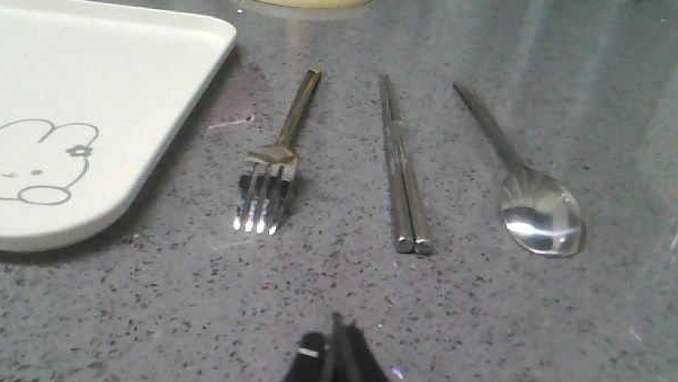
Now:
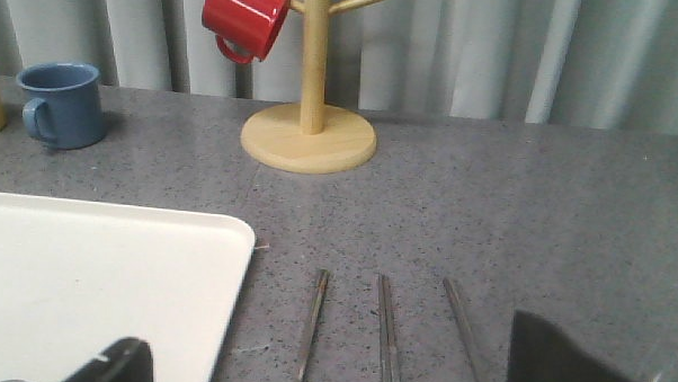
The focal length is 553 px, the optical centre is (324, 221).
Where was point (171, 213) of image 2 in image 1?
[140, 12]
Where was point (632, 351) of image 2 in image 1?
[671, 141]
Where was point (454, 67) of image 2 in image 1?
out of view
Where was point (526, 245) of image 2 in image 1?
[543, 66]
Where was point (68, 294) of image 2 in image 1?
[12, 65]
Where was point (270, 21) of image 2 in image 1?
out of view
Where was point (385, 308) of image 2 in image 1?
[388, 95]
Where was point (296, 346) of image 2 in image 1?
[284, 119]
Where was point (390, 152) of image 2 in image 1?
[389, 0]
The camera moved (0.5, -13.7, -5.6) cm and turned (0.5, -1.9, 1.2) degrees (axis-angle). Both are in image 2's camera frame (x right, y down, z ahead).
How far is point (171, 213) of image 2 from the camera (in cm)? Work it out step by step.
Same point in image 1: (140, 12)
Lens distortion: small
Corrected for the turn = (140, 12) rotated by (-0.5, 1.9, -1.2) degrees = (156, 23)
Parallax in y = 23 - 213 = -190 px
Pixels from centre = 23 - 221 = -198 px
Depth = (focal length × move down - pixels from centre × move ahead) / parallax = (553 × (-13.7) - (-198) × (-5.6)) / (-190) = (-7576.1 - 1108.8) / (-190) = -8684.9 / (-190) = 45.7 cm
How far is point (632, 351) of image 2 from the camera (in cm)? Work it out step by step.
Same point in image 1: (671, 141)
Lens distortion: small
Corrected for the turn = (671, 141) rotated by (-0.5, 1.9, -1.2) degrees = (695, 137)
Parallax in y = 137 - 351 = -214 px
Pixels from centre = 137 - 221 = -84 px
Depth = (focal length × move down - pixels from centre × move ahead) / parallax = (553 × (-13.7) - (-84) × (-5.6)) / (-214) = (-7576.1 - 470.4) / (-214) = -8046.5 / (-214) = 37.6 cm
